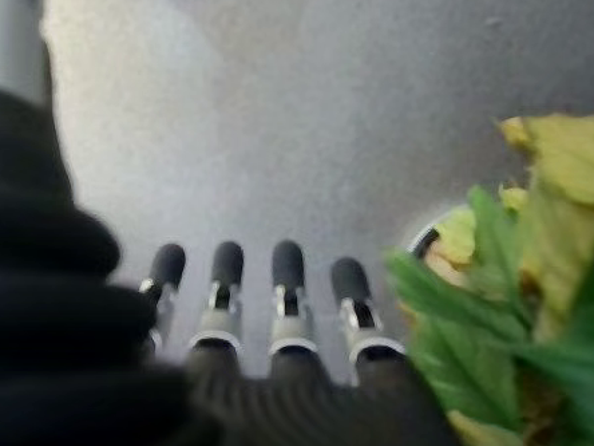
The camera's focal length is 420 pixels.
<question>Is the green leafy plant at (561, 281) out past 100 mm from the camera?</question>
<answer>yes</answer>
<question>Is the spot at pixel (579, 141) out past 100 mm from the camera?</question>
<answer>yes</answer>
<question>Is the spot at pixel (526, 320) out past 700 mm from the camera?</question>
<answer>no</answer>
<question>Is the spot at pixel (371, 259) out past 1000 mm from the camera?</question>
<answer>no</answer>
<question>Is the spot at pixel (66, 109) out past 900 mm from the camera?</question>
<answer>no</answer>
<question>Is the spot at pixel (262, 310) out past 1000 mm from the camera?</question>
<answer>no</answer>
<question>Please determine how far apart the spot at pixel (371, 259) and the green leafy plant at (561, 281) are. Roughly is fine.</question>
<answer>approx. 349 mm</answer>
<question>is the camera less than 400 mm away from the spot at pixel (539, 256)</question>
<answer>yes</answer>
